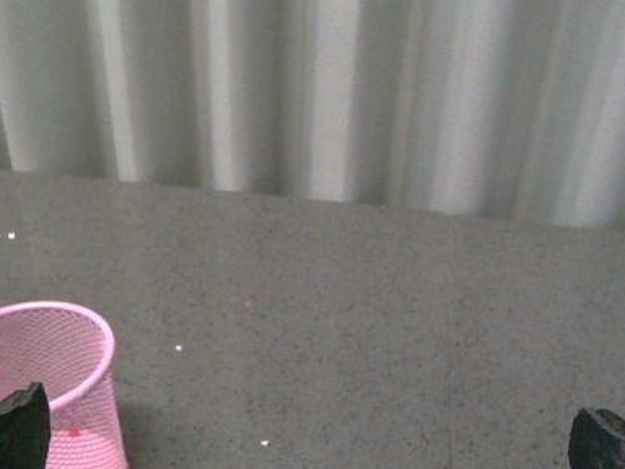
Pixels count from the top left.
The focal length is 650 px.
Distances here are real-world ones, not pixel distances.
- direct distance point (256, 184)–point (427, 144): 18 centimetres
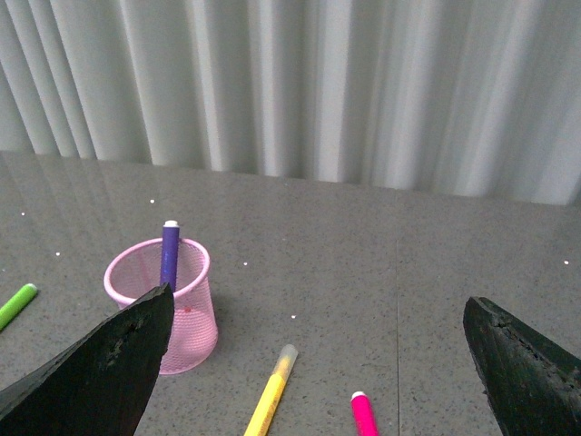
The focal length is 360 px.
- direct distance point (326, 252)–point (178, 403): 26 centimetres
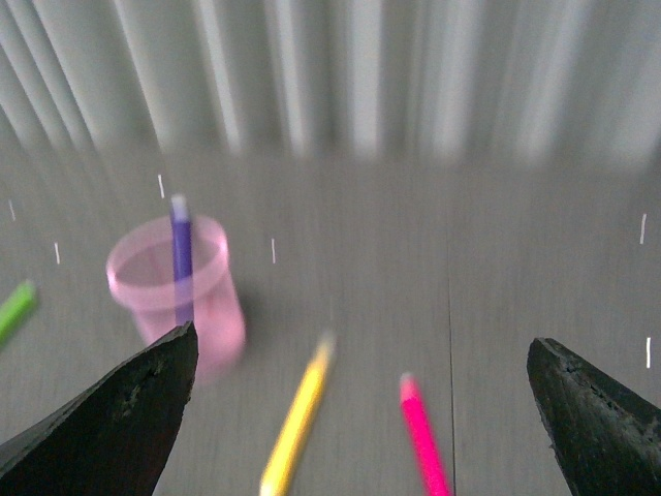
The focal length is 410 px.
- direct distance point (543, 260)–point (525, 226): 6 centimetres
